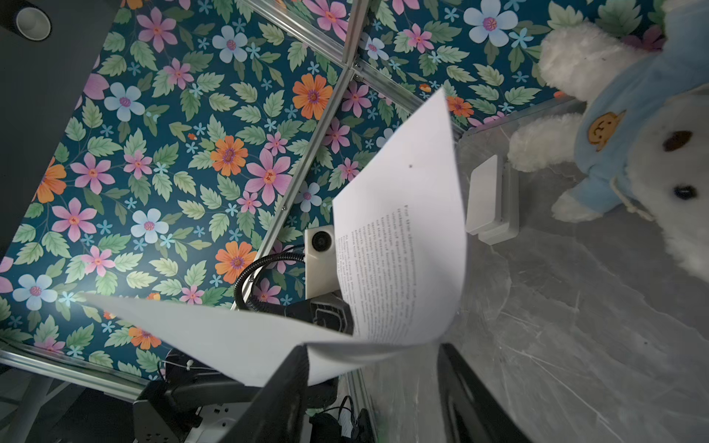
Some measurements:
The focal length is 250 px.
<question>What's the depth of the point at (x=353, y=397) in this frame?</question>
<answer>The estimated depth of the point at (x=353, y=397) from the camera is 67.2 cm.</answer>
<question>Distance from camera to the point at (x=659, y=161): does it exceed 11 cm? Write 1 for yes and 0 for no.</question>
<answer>1</answer>
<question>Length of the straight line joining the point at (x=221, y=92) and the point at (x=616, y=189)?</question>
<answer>A straight line from the point at (x=221, y=92) to the point at (x=616, y=189) would be 81.9 cm long.</answer>
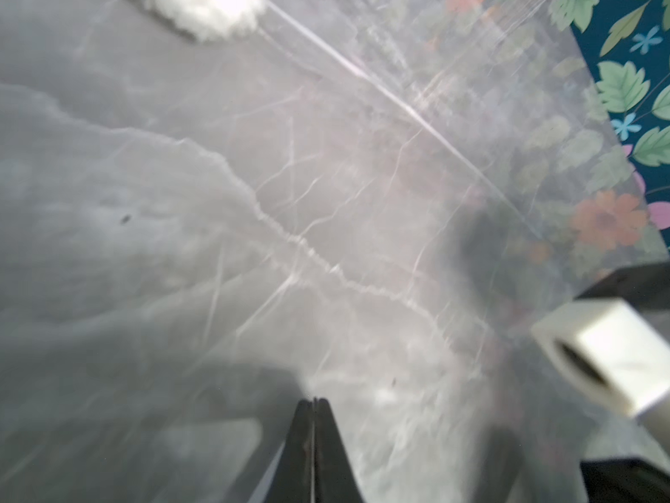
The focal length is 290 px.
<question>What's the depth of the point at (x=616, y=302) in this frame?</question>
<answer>The estimated depth of the point at (x=616, y=302) from the camera is 10.1 cm.</answer>
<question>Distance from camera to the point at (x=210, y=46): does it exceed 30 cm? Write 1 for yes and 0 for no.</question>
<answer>0</answer>
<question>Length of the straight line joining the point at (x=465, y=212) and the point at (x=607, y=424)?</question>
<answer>A straight line from the point at (x=465, y=212) to the point at (x=607, y=424) would be 16.8 cm long.</answer>
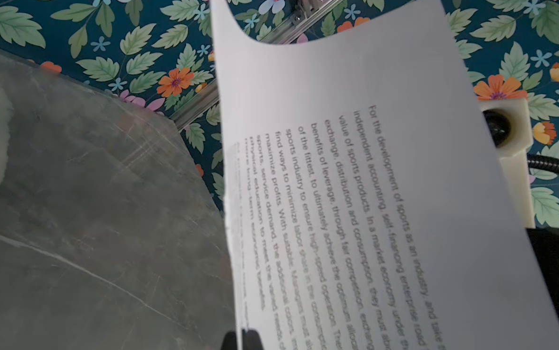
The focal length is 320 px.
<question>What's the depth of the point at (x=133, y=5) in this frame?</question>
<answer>The estimated depth of the point at (x=133, y=5) from the camera is 45.0 cm.</answer>
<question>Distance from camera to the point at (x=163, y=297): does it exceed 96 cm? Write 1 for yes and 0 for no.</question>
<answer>0</answer>
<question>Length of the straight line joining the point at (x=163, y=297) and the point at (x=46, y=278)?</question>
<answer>A straight line from the point at (x=163, y=297) to the point at (x=46, y=278) would be 15.4 cm long.</answer>
